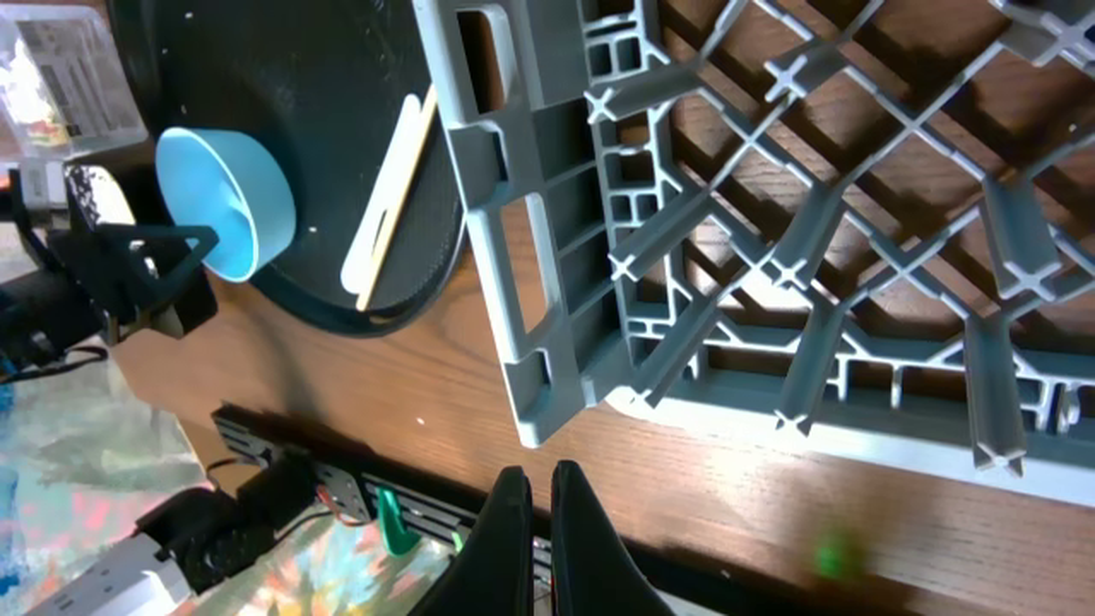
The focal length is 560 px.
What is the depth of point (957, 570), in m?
0.272
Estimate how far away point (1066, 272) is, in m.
0.187
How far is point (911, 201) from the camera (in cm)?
21.4
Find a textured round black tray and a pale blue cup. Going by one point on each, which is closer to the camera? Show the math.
Textured round black tray: pixel (291, 71), depth ~ 36.8 cm
Pale blue cup: pixel (195, 168), depth ~ 44.4 cm
Depths: 36.8 < 44.4
Closer to the camera: textured round black tray
